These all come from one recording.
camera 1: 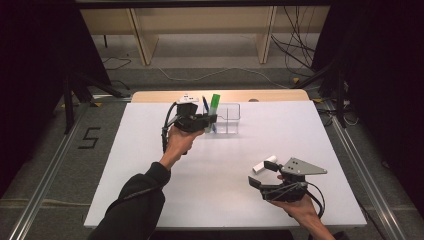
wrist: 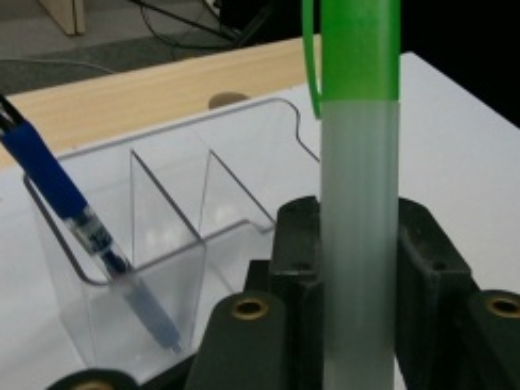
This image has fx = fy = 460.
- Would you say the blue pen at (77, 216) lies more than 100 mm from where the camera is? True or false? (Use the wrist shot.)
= true
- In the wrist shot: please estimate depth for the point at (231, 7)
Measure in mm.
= 1570
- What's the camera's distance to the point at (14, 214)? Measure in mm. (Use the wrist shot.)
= 288
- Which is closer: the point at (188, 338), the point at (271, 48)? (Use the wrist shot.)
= point at (188, 338)
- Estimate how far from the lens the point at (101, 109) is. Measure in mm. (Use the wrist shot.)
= 400
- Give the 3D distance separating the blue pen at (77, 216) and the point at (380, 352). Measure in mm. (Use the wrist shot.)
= 138
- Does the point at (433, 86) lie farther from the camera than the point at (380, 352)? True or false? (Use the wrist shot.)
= true
